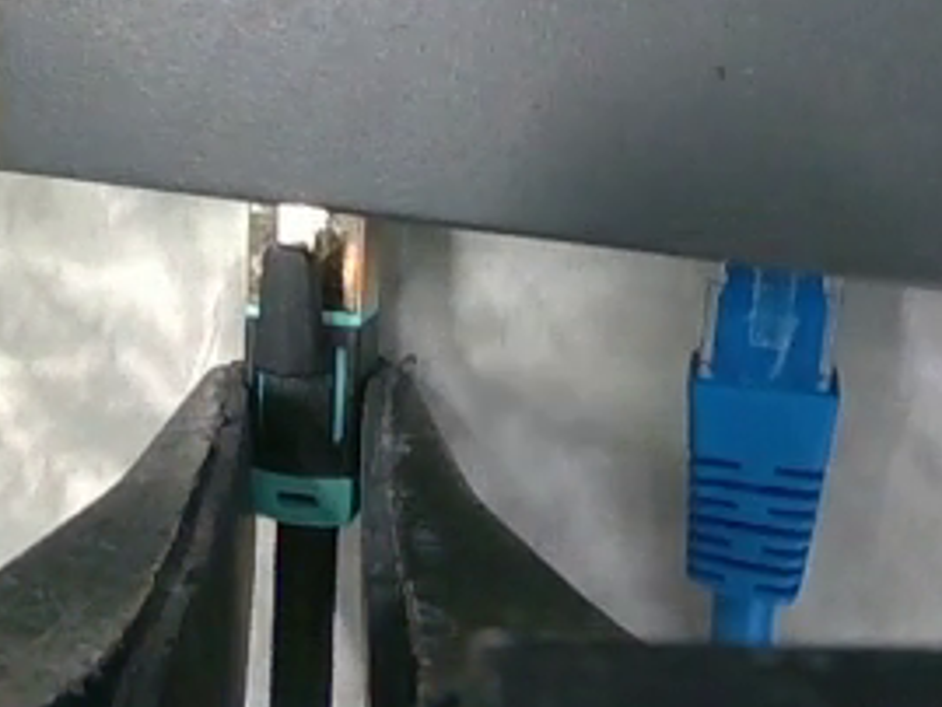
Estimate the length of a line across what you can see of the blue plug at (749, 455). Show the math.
Real size ≈ 1.2 cm
Edges: (691, 455), (831, 455)
Size in pixels = 831 - 691 = 140 px
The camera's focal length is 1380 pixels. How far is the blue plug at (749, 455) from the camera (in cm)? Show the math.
Distance from the camera = focal length · real size / size in pixels = 1380 · 1.2 / 140 = 11.8 cm
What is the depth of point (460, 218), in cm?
11.7
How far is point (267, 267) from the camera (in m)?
0.131
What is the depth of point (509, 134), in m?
0.114
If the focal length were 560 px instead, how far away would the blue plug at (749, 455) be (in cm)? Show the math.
Distance from the camera = focal length · real size / size in pixels = 560 · 1.2 / 140 = 4.8 cm
